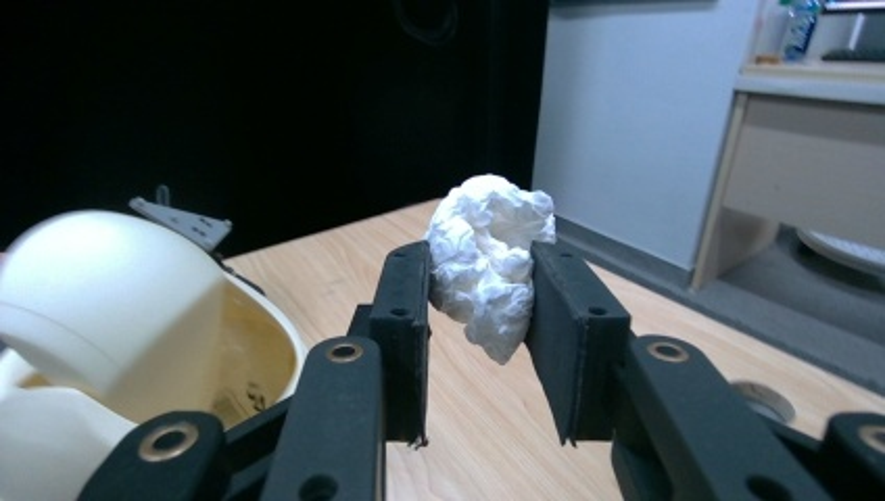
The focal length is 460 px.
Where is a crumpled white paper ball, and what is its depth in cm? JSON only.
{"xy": [487, 257], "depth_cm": 9.9}
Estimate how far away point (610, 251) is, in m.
1.759
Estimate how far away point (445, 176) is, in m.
1.485
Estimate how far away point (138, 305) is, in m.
0.187
